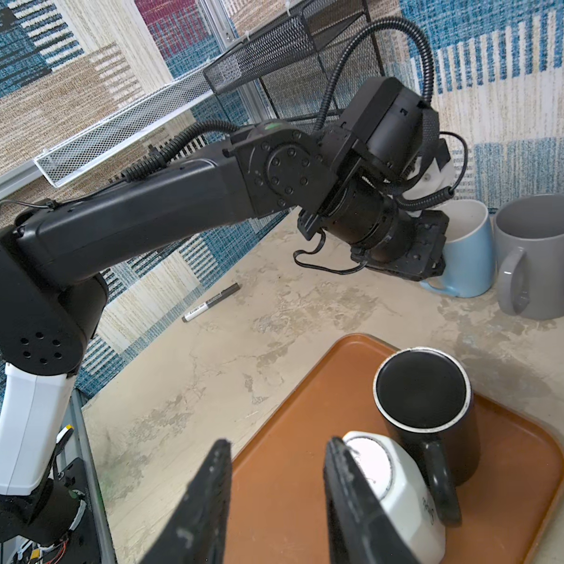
Q1. Calling sorted(objects, key=lambda o: o.y) on pixel coordinates with y pointing down, which is first, the light blue mug at (466, 278) or the white mug at (388, 466)?
A1. the light blue mug

Q2. Suppose the smooth brown tray at (510, 496) moved straight down the image without any sideways drift. Would it end up in the right half of the frame?
A2. yes

Q3. Suppose a sound pulse were emitted from the camera. Which would it hit later, the white mug at (388, 466) or the light blue mug at (466, 278)?
A3. the light blue mug

Q4. To measure how far the light blue mug at (466, 278) is from the gripper, holding the tape's zero end at the light blue mug at (466, 278), which way would the tape run as seen from the camera, right or left?
A4. left

Q5. As seen from the camera, a string stretched from the light blue mug at (466, 278) to the gripper would run in which direction, right or left?
A5. left

